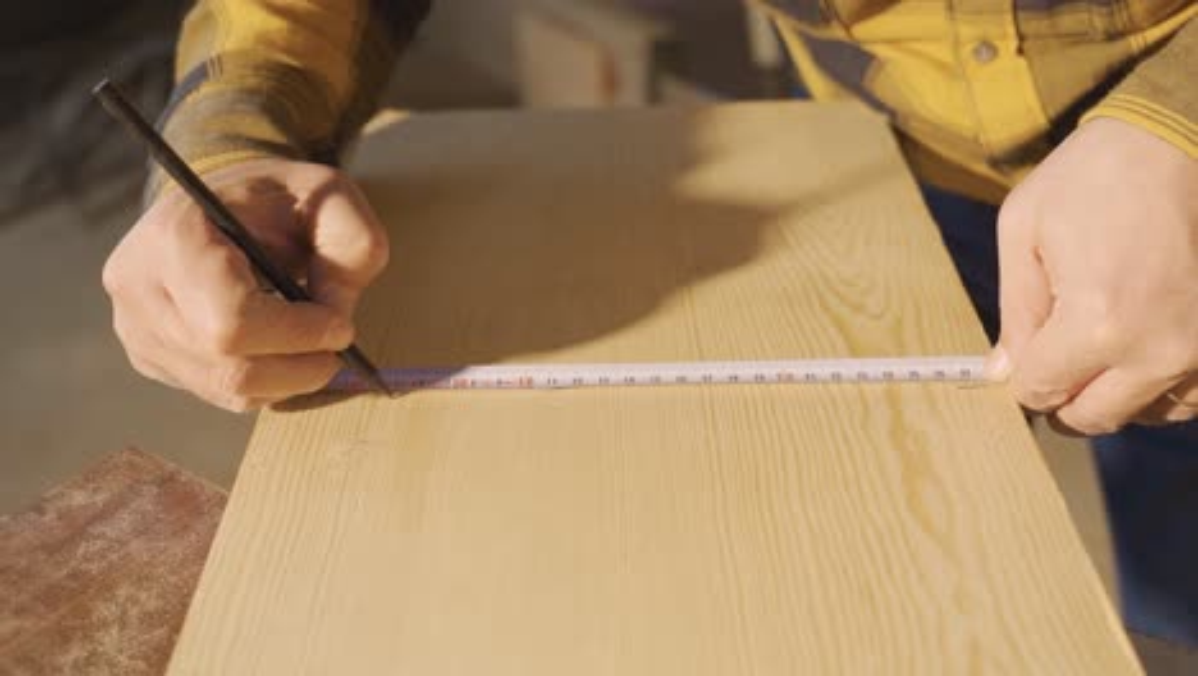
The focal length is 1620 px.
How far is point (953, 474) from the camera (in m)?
0.608
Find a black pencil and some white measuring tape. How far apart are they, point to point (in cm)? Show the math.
Black pencil: pixel (221, 216), depth ≈ 62.4 cm
White measuring tape: pixel (671, 372), depth ≈ 65.6 cm
Gap across the image ≈ 18.5 cm
Depth gap = 65.6 − 62.4 = 3.2 cm
Distance = √(gap across the image² + depth gap²) = √(18.5² + 3.2²) = 18.8 cm
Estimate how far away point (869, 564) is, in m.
0.574
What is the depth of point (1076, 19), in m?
0.751
